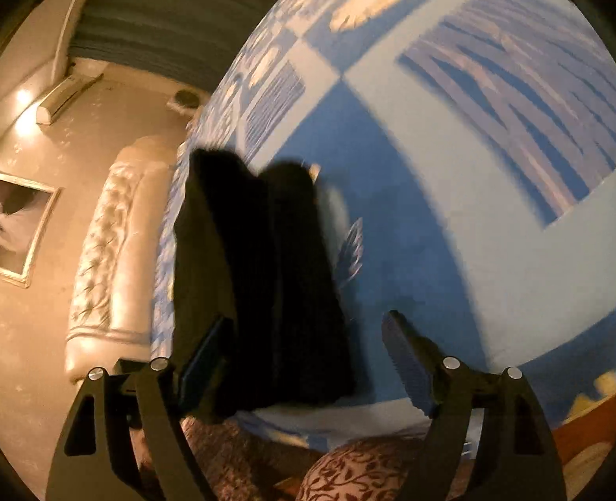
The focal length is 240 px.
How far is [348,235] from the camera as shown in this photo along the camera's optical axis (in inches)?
5.92

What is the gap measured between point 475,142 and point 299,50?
13.91 inches

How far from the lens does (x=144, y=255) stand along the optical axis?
3.956 feet

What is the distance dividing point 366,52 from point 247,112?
0.33 meters

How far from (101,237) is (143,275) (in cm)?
44.8

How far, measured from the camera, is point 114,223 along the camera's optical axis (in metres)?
1.21

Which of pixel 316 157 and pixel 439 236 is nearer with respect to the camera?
pixel 439 236

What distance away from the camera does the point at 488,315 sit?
0.254 ft

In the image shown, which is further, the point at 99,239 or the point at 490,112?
the point at 99,239

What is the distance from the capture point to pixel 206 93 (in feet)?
7.87

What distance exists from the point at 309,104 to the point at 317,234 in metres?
0.16

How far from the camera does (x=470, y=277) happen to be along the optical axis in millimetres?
87

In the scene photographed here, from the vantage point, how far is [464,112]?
9.4 centimetres

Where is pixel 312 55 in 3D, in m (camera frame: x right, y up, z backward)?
(0.007, 0.263, -0.249)

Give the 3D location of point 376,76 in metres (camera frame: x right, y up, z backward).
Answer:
(0.055, 0.139, -0.151)

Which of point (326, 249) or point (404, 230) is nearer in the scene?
point (404, 230)

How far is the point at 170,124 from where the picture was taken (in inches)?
81.48
